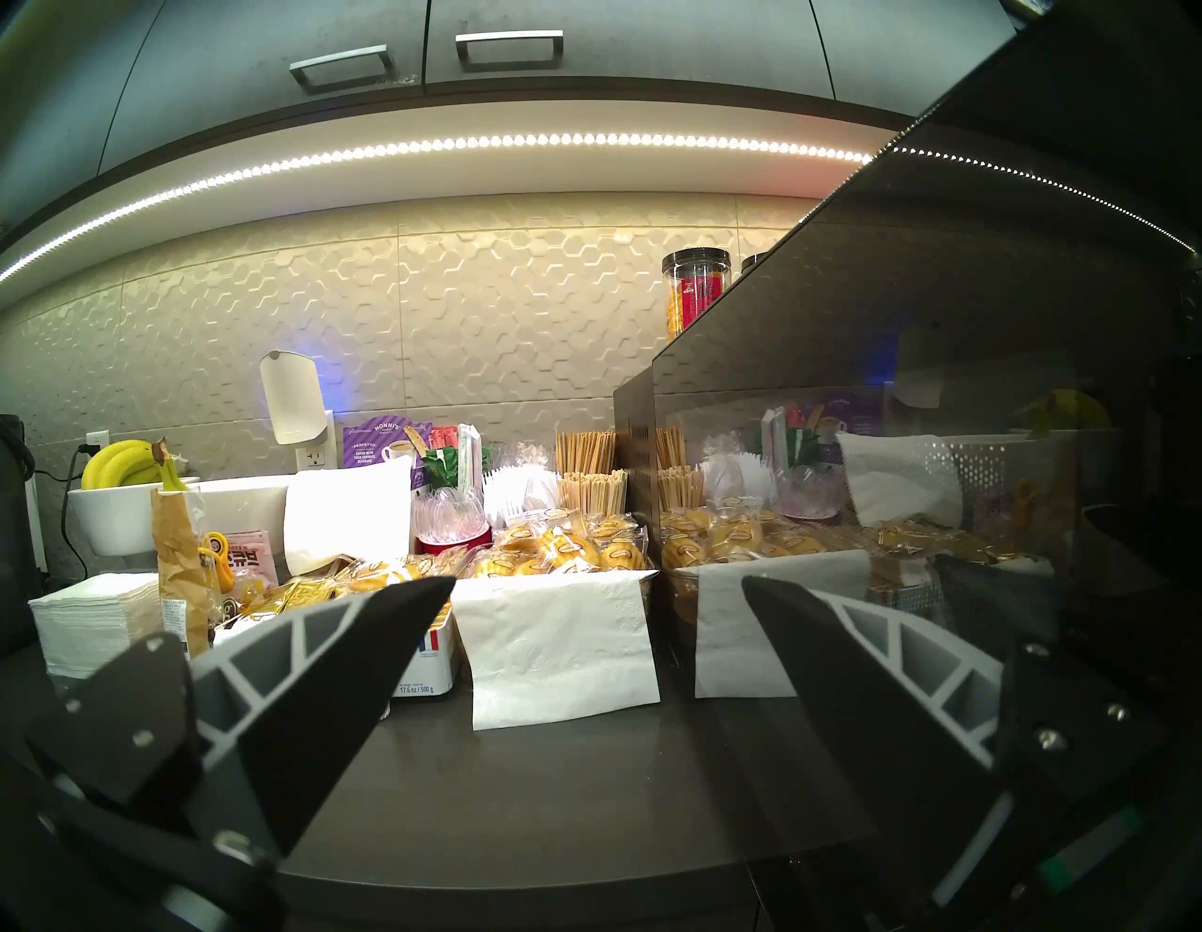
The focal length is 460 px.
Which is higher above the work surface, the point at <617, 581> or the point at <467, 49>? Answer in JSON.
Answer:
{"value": "point at <467, 49>"}
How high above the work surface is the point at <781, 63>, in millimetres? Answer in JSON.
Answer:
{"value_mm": 643}
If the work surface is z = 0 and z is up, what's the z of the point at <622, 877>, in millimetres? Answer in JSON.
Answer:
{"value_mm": 0}
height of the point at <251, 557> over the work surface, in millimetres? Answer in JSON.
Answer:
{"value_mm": 111}
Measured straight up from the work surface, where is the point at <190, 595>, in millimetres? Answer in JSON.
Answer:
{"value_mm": 108}
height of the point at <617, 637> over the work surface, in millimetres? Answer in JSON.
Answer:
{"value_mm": 60}
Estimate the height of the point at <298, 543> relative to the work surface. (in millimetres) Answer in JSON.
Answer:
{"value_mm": 119}
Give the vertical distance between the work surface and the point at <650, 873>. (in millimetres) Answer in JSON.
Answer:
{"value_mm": 0}
